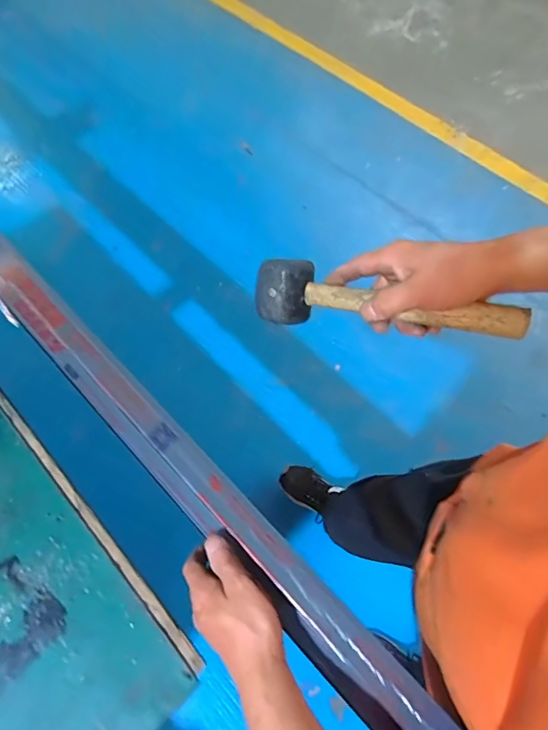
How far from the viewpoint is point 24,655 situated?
0.466 m

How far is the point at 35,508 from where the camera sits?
0.537 metres

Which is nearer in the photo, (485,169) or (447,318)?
(447,318)

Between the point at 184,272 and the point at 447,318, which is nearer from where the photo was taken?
the point at 447,318

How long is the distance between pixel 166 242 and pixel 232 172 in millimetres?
425

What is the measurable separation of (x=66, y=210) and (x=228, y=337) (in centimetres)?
73.5

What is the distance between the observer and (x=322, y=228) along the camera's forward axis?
5.564ft

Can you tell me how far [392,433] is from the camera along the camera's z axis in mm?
1385

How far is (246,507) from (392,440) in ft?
3.387

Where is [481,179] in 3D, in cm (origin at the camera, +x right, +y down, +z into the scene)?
(80.4, -71.7, 178.6)

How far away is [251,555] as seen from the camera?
409 millimetres

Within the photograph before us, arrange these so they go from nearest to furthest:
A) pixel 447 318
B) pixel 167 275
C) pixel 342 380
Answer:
pixel 447 318
pixel 342 380
pixel 167 275

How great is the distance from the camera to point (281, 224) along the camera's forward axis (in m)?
1.694

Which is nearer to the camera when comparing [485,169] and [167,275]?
[167,275]

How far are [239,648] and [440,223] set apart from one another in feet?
5.498

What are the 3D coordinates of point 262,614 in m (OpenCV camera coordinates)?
(-0.010, 0.214, 0.387)

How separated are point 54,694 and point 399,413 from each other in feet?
3.705

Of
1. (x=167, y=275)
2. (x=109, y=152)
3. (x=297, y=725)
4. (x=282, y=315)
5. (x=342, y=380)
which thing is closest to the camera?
(x=297, y=725)

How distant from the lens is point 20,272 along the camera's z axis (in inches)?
21.22

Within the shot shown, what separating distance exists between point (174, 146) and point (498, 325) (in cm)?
171.8

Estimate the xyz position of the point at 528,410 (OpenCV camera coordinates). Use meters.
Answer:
(0.744, 0.134, 1.333)

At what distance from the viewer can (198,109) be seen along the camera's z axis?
5.993 ft

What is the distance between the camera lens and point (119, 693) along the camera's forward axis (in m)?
0.452
